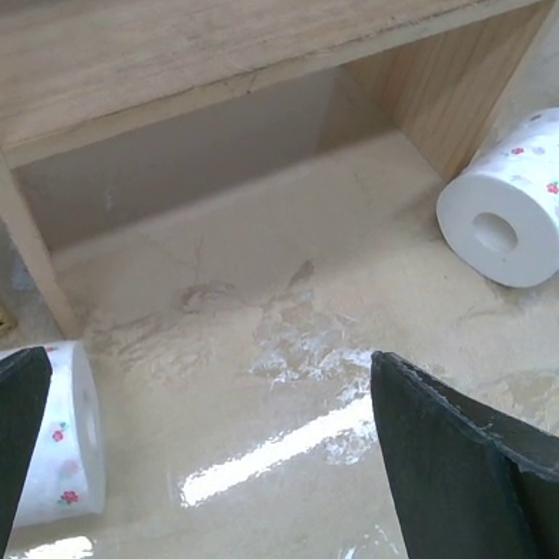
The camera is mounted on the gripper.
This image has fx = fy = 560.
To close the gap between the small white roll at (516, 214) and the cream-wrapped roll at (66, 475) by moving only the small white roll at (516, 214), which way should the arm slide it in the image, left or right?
Left.

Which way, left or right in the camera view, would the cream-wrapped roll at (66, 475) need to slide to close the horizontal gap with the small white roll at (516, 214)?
Right.

